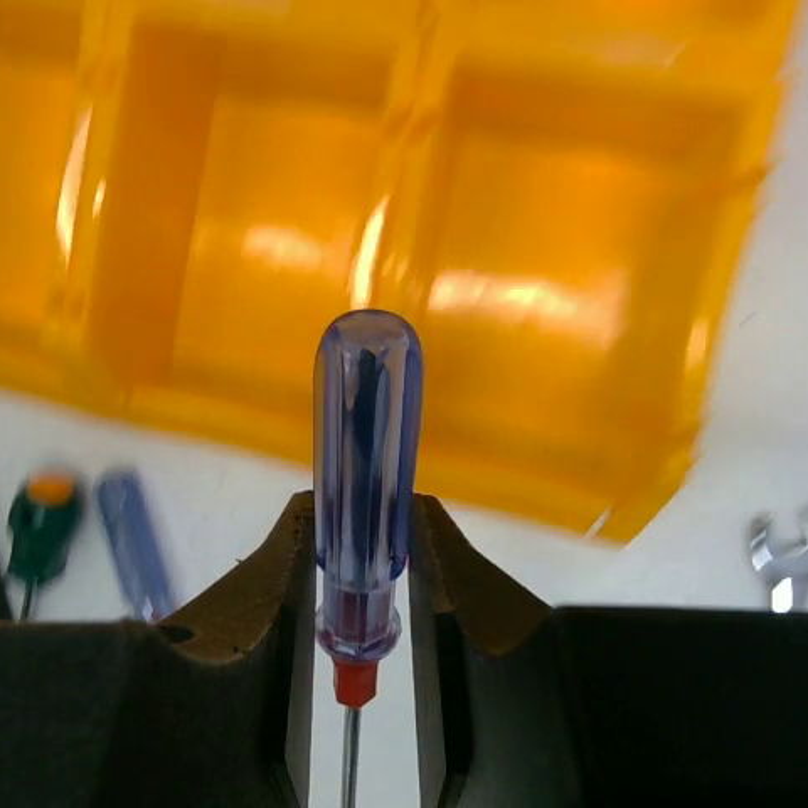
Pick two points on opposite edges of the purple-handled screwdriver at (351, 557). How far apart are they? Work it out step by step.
True size: about 1.7 cm
Opposite edges: (318, 557), (405, 559)
Size in pixels = sqrt((405 - 318)^2 + (559 - 557)^2) = 87 px
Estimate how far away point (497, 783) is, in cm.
6.3
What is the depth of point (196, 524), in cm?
34.6
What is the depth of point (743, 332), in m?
0.292
